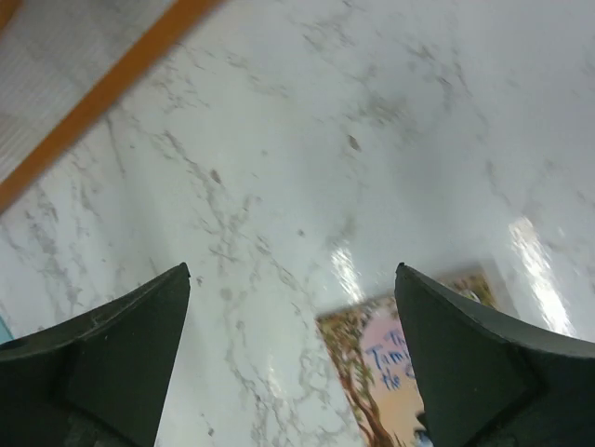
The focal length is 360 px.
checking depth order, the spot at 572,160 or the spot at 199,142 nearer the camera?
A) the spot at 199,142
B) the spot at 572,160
B
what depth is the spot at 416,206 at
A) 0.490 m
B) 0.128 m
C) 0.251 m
C
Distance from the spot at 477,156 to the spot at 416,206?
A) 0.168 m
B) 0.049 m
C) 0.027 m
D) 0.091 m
B
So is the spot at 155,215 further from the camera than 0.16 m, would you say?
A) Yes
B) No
A
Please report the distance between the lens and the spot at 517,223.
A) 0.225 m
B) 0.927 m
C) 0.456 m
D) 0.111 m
A
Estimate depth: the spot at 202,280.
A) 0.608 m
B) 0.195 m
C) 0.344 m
C
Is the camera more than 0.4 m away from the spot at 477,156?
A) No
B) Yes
A
